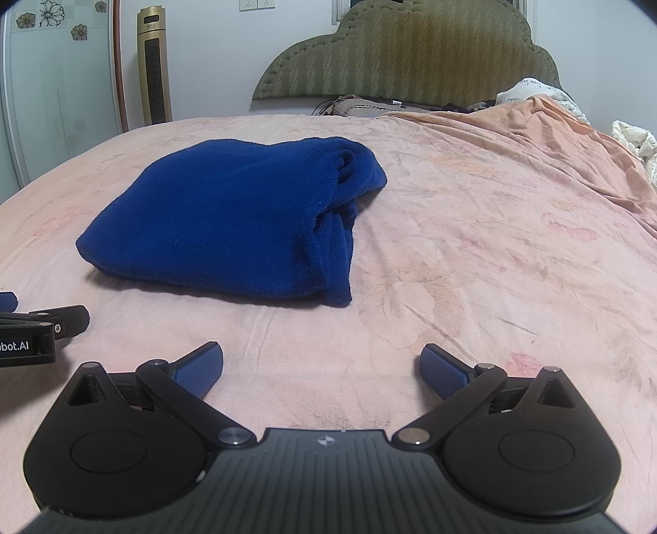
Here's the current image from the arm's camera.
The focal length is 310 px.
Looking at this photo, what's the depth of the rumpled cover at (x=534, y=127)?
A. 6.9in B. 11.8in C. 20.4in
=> C.
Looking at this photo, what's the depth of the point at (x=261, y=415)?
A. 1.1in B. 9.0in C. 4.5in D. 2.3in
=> C.
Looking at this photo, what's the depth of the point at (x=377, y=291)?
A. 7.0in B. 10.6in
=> A.
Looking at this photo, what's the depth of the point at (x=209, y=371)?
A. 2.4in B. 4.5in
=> B.
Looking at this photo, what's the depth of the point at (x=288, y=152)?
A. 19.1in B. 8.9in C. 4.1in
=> B.
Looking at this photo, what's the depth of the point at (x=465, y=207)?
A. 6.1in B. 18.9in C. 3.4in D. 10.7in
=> D.
